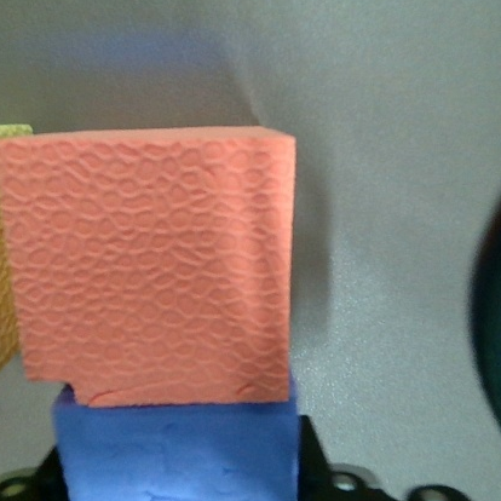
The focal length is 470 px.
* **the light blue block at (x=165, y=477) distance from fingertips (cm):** 5.1
